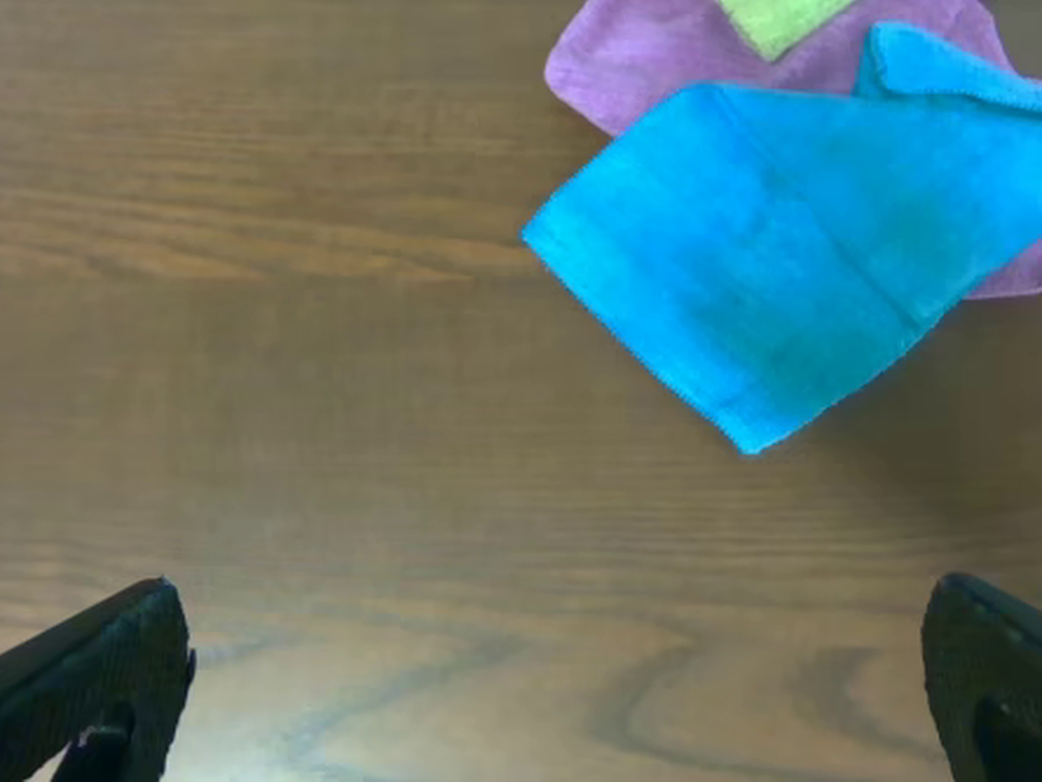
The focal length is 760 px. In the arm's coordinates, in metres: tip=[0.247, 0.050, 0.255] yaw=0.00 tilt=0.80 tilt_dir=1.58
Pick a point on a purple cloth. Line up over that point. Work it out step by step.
Purple cloth: at (652, 40)
Going straight down, the gripper lands at: (553, 647)
Error right in the picture ~ 0.057 m
Error up in the picture ~ 0.322 m
Picture right, in the arm's axes = (cos(yaw), sin(yaw)) = (cos(0.00), sin(0.00)) = (1.000, 0.000)
Picture up, in the arm's axes = (-sin(yaw), cos(yaw)) = (0.000, 1.000)
Move = error right * picture right + error up * picture up = 0.057 * (1.000, 0.000) + 0.322 * (0.000, 1.000) = (0.057, 0.322) m
Goal = tip + move = (0.247, 0.050) + (0.057, 0.322) = (0.304, 0.372) m
Distance to move = sqrt(0.057**2 + 0.322**2) = 0.327 m
Lined up before the move (within 0.02 m)? 0.327 >= 0.02, so no
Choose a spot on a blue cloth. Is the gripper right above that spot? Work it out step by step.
Blue cloth: at (771, 235)
Going straight down, the gripper lands at: (553, 647)
Error right in the picture ~ 0.111 m
Error up in the picture ~ 0.196 m
Picture right, in the arm's axes = (cos(yaw), sin(yaw)) = (cos(0.00), sin(0.00)) = (1.000, 0.000)
Picture up, in the arm's axes = (-sin(yaw), cos(yaw)) = (0.000, 1.000)
Move = error right * picture right + error up * picture up = 0.111 * (1.000, 0.000) + 0.196 * (0.000, 1.000) = (0.111, 0.196) m
Goal = tip + move = (0.247, 0.050) + (0.111, 0.196) = (0.358, 0.246) m
Distance to move = sqrt(0.111**2 + 0.196**2) = 0.225 m
Lined up (within 0.02 m)? 0.225 >= 0.02, so no
